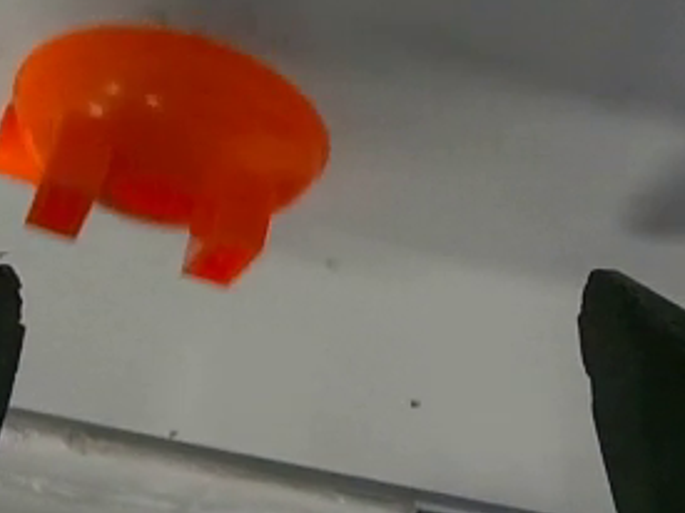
Operator: Work out how far the spot at pixel (496, 140) is from the camera's viewpoint. Use mm. Answer in JSON.
Robot: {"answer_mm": 137}
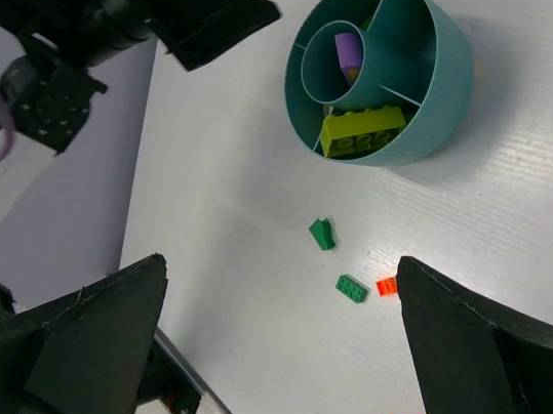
Operator: Work out how far the spot at pixel (80, 295) is from the camera's viewpoint. Use mm. Answer in JSON.
Robot: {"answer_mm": 104}
